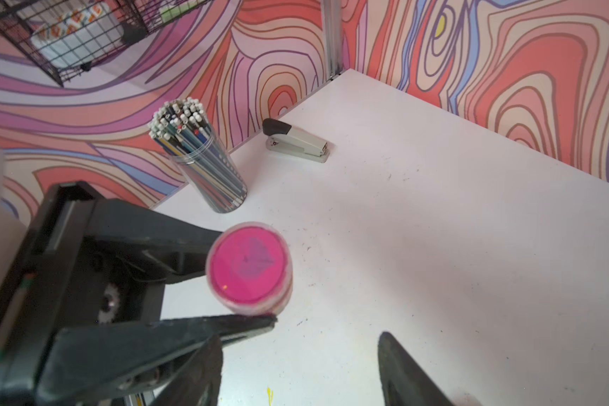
How far laterally do the gripper fingers have to travel to be aligned with the pink paint jar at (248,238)?
A) 2.3 centimetres to the left
B) 2.3 centimetres to the right
Answer: A)
Which way is the grey stapler, left or right of the gripper jaws?
A) left
B) right
Answer: A)
Could you estimate how far the pink paint jar is from the camera?
A) 2.8 centimetres
B) 1.5 centimetres
C) 9.8 centimetres
D) 5.2 centimetres
Answer: C)
Measure how far the pink paint jar sits above or below the gripper's centerline in the wrist view.
A) 3.4 centimetres up
B) 3.4 centimetres down
Answer: A)
